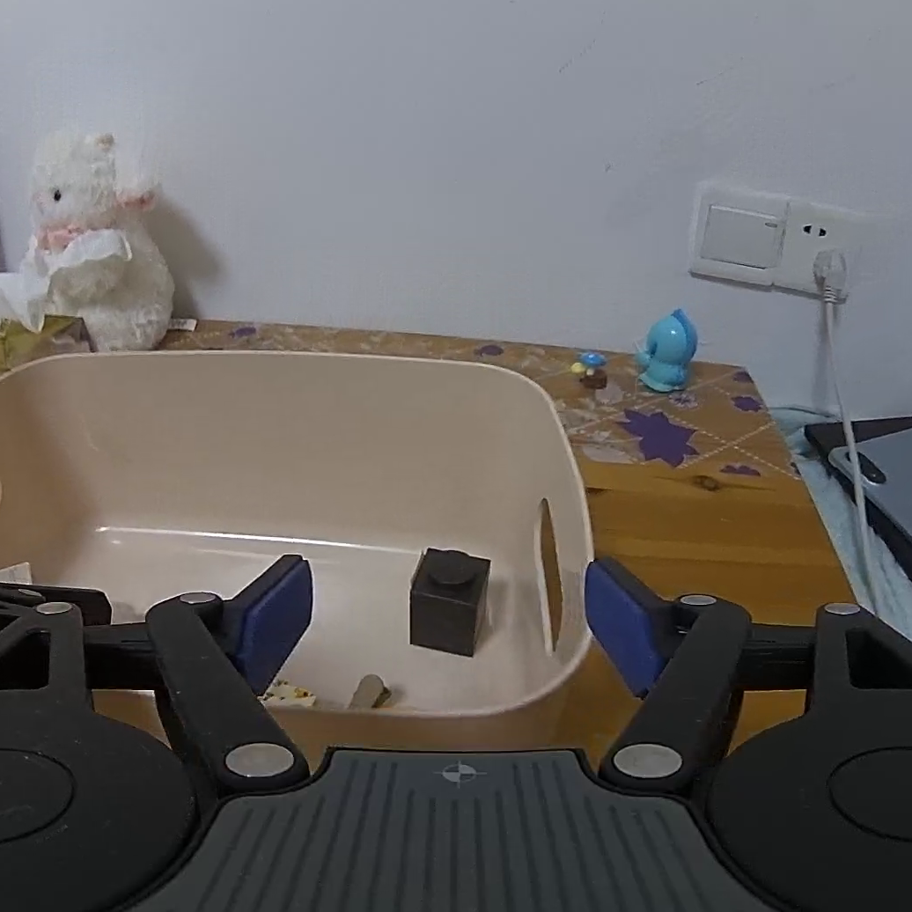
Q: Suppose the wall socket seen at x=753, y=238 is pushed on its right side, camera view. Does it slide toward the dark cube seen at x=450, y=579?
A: yes
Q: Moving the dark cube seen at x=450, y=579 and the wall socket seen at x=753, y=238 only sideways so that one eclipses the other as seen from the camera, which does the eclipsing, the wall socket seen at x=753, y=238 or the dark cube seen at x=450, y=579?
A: the dark cube
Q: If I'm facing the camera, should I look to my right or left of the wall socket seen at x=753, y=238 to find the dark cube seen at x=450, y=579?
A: right
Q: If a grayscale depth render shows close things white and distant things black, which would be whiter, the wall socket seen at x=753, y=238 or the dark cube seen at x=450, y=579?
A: the dark cube
